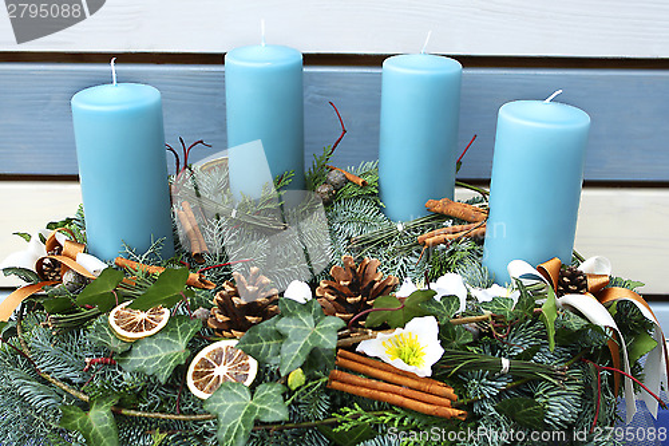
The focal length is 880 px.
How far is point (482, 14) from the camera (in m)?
0.74
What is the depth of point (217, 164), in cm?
69.4
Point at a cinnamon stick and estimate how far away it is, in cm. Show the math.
Location: (399, 401)
Edges: (328, 383), (466, 417)
Apparent size = sqrt((466 - 328)^2 + (417 - 383)^2) = 142 px
Physical size: about 8.1 cm
Distance from the camera = focal length * physical size / apparent size = 880 * 8.1 / 142 = 50.2 cm
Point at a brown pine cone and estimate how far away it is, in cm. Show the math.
Location: (353, 288)
Edges: (320, 303), (394, 276)
Apparent size = sqrt((394 - 320)^2 + (303 - 276)^2) = 79 px
Physical size: about 4.9 cm
Distance from the camera = focal length * physical size / apparent size = 880 * 4.9 / 79 = 54.6 cm
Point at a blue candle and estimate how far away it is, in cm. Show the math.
Location: (534, 184)
Edges: (507, 281), (551, 97)
Apparent size = sqrt((551 - 507)^2 + (281 - 97)^2) = 189 px
Physical size: about 12.4 cm
Distance from the camera = focal length * physical size / apparent size = 880 * 12.4 / 189 = 57.7 cm
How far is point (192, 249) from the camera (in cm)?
63.6
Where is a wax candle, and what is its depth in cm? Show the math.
Location: (122, 168)
Edges: (114, 82), (133, 248)
Apparent size = sqrt((133 - 114)^2 + (248 - 82)^2) = 167 px
Physical size: about 11.4 cm
Distance from the camera = focal length * physical size / apparent size = 880 * 11.4 / 167 = 60.1 cm
